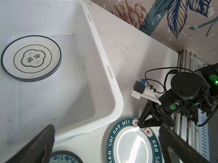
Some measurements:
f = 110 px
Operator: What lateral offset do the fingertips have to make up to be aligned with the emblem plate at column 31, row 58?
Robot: left by 26.5 cm
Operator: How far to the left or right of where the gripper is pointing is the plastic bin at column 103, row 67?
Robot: left by 0.4 cm
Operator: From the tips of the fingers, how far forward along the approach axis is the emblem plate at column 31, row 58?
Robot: 30.0 cm
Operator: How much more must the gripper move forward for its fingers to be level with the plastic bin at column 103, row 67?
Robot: 19.8 cm
